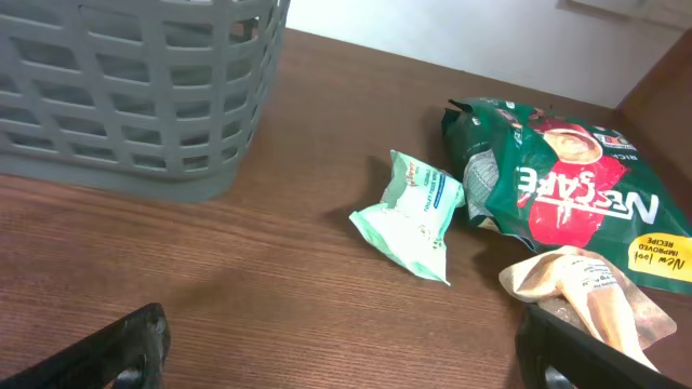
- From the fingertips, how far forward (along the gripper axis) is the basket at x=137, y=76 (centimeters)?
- Roughly 12.7 cm
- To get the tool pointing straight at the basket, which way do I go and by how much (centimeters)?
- 11.3 cm left; 5.0 cm up
